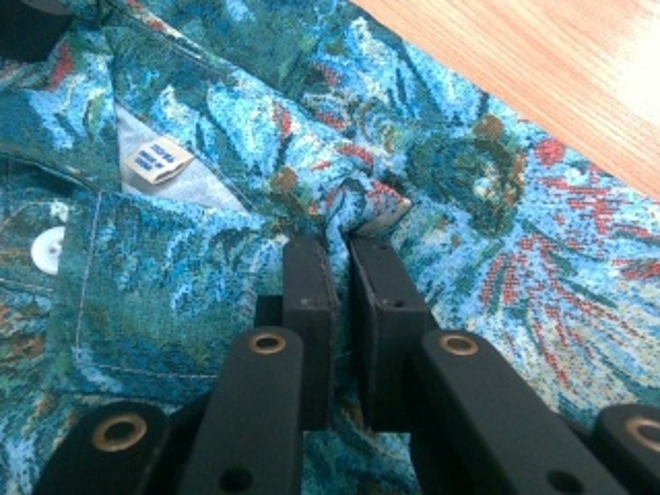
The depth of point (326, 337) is 8 cm.
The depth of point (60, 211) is 10 cm.
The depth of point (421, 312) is 8 cm.
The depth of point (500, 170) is 12 cm.
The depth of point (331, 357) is 8 cm.
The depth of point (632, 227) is 12 cm.
